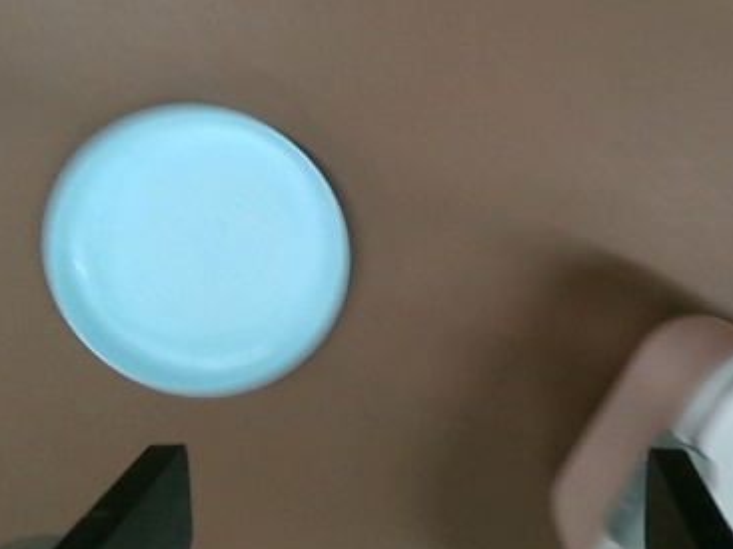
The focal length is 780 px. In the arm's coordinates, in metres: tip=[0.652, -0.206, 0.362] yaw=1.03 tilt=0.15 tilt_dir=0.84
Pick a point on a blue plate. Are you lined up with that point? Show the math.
Blue plate: at (194, 234)
Spot straight below the gripper: (368, 229)
Error right in the image ≈ -0.114 m
Error up in the image ≈ 0.003 m
Image right, in the arm's axes = (cos(yaw), sin(yaw)) = (cos(1.03), sin(1.03)) = (0.515, 0.857)
Image up, in the arm's axes = (-sin(yaw), cos(yaw)) = (-0.857, 0.515)
Move = error right × image right + error up × image up = -0.114 × (0.515, 0.857) + 0.003 × (-0.857, 0.515) = (-0.061, -0.096) m
New position = tip + move = (0.652, -0.206) + (-0.061, -0.096) = (0.591, -0.302) m
Length of the move = √((-0.061)² + (-0.096)²) = 0.114 m
Lined up (within 0.02 m)? 0.114 ≥ 0.02, so no
